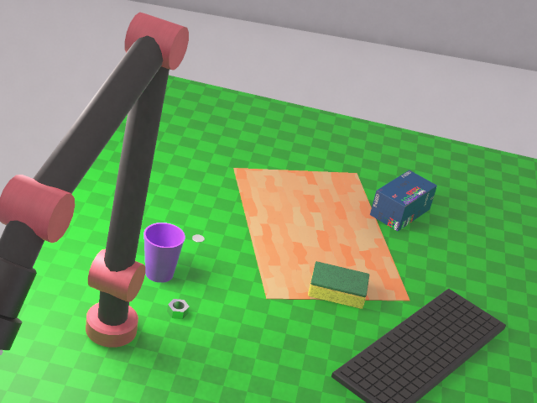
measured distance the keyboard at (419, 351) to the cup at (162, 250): 1.6ft
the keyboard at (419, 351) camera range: 6.0ft
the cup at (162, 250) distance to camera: 6.0ft
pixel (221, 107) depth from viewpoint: 8.0ft
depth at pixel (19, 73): 13.7ft
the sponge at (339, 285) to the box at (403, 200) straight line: 1.0ft
